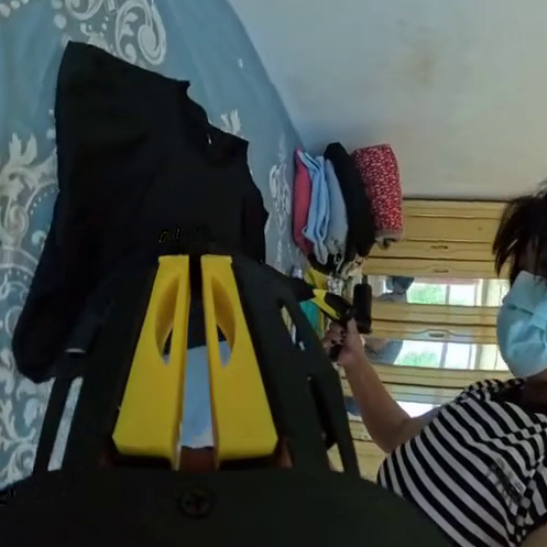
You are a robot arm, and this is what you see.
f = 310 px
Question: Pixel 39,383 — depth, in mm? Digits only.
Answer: 231

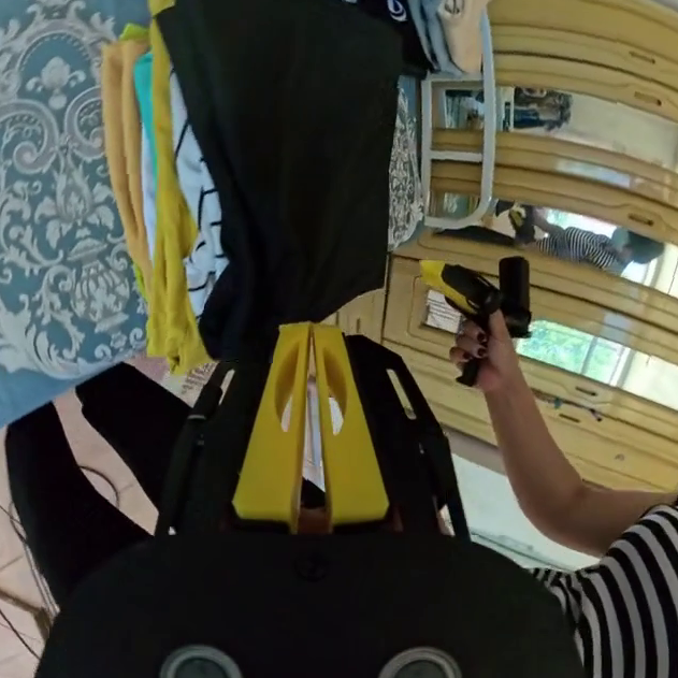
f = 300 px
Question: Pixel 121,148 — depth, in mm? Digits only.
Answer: 217

